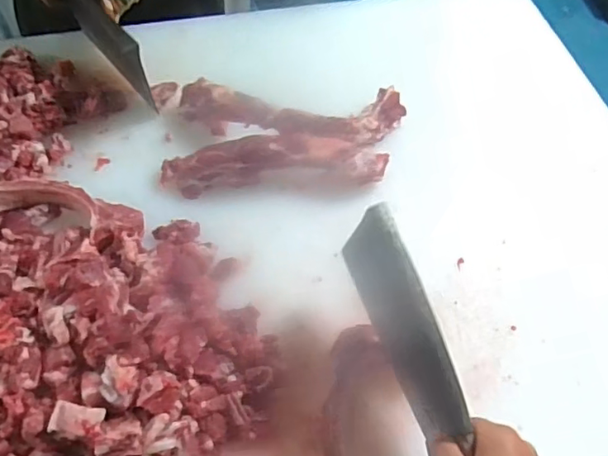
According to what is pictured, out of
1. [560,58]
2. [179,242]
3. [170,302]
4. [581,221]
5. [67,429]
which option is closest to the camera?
[67,429]

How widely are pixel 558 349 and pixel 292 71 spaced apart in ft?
1.705

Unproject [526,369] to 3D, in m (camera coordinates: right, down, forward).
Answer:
(0.234, 0.149, 0.595)

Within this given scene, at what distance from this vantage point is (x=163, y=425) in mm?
513

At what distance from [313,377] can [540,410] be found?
23.5 centimetres

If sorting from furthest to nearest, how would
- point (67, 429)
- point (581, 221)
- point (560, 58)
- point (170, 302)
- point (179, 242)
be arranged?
1. point (560, 58)
2. point (581, 221)
3. point (179, 242)
4. point (170, 302)
5. point (67, 429)

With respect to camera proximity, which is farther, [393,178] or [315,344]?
[393,178]

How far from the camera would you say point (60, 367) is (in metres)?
0.524

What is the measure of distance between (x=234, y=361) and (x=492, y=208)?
361 mm

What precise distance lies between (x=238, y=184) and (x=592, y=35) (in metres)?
1.843

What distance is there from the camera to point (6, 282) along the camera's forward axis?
0.564 meters

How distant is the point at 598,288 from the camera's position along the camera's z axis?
639 mm

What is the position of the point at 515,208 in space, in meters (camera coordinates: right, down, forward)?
(0.259, -0.024, 0.691)

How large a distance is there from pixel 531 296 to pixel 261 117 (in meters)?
0.375

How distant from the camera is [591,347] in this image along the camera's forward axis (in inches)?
23.78

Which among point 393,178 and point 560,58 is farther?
point 560,58

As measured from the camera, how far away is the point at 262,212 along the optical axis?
2.249ft

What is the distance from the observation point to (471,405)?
22.82 inches

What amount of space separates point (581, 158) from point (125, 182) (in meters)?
0.582

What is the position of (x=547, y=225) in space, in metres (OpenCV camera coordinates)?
(0.294, -0.003, 0.684)

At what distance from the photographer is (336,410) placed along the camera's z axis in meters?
0.538

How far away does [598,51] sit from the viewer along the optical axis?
2028 millimetres

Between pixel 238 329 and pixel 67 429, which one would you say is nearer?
pixel 67 429
